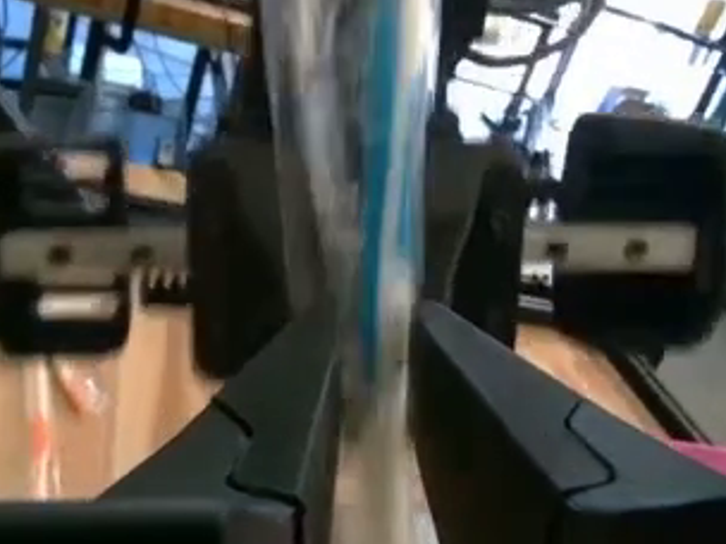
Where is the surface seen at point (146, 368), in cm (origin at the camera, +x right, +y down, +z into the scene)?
(-14.5, 6.4, 51.9)

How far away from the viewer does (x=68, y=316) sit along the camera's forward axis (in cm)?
20.0

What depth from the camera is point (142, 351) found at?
0.532m

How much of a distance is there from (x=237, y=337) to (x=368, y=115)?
0.089 meters

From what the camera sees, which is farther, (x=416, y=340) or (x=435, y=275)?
(x=435, y=275)

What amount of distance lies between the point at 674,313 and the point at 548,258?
0.041 meters

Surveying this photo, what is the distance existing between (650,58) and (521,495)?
442.6 centimetres

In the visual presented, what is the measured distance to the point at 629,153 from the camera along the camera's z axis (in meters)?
0.195

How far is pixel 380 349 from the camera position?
0.109m

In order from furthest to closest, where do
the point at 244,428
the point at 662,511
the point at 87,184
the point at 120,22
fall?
the point at 120,22 → the point at 87,184 → the point at 244,428 → the point at 662,511

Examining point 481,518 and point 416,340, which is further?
point 416,340

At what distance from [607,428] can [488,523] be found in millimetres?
15

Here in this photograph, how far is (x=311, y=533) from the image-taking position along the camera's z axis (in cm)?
7.1

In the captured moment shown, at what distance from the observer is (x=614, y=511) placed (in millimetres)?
54

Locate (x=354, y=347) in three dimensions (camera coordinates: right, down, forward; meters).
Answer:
(-0.001, 0.010, 0.108)

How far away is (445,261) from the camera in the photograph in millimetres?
156

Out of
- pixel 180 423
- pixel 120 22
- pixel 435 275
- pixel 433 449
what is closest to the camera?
pixel 433 449

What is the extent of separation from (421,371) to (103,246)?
11.6 centimetres

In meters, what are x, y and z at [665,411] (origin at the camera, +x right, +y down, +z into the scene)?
(0.254, 0.116, 0.684)

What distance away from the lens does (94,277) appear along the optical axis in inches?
7.65

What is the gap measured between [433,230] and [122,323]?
9.0 cm

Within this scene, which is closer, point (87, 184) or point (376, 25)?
point (376, 25)

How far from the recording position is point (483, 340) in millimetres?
93
